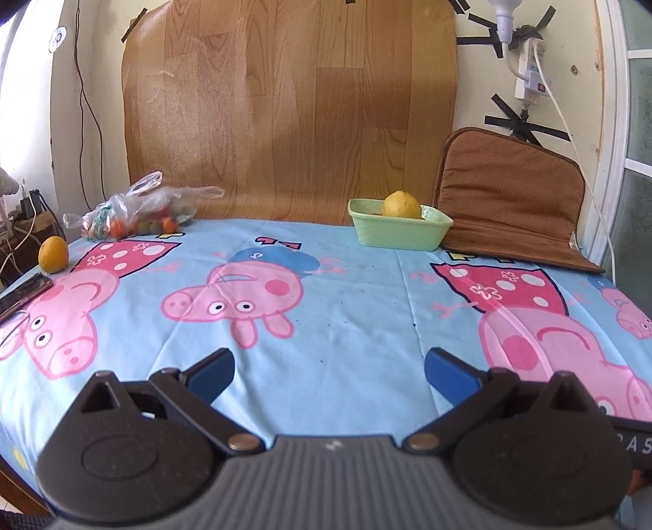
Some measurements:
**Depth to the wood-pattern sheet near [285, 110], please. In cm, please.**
52.4 cm

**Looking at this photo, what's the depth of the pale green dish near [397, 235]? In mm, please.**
461 mm

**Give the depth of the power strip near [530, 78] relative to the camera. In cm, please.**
37.8 cm

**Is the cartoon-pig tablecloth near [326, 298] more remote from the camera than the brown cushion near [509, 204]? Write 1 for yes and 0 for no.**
0

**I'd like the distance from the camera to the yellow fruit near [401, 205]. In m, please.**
0.461 m

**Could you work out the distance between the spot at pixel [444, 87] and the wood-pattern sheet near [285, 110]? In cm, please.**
30.9 cm

